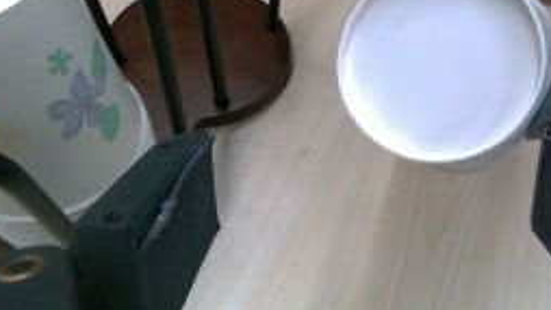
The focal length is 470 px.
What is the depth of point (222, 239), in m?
0.23
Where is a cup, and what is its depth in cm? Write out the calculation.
Position in the image: (450, 46)
Endpoints: (353, 15), (537, 107)
Size in pixels = sqrt((537 - 353)^2 + (107 - 15)^2) = 206 px
True size: about 5.4 cm
Distance from the camera = focal length * true size / size in pixels = 470 * 5.4 / 206 = 12.3 cm
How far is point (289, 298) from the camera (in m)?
0.21
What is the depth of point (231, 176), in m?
0.24
